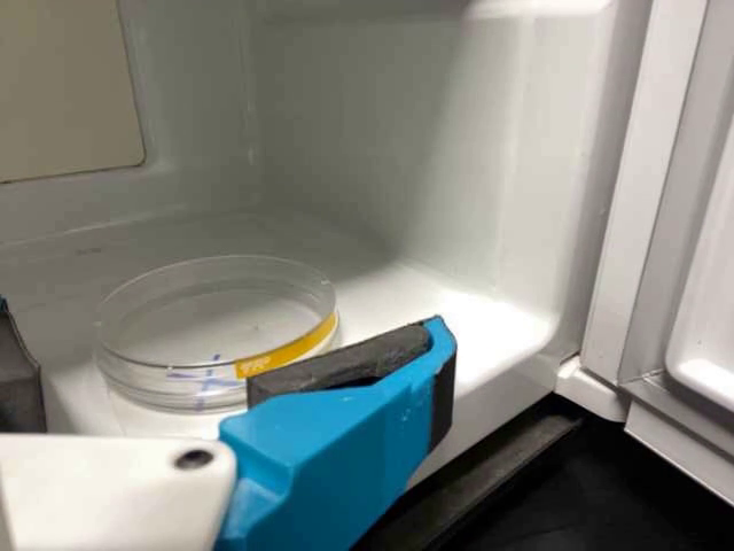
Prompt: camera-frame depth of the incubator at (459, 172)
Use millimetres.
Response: About 236 mm.

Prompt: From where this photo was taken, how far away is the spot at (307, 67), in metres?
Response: 0.313 m, roughly.

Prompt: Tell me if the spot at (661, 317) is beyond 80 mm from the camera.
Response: yes

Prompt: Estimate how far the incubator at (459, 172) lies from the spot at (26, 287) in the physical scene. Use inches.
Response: It comes to 9.1 in.

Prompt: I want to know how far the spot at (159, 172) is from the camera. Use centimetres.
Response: The camera is 36.0 cm from the spot at (159, 172).

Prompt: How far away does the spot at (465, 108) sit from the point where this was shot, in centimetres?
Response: The depth is 22.4 cm.

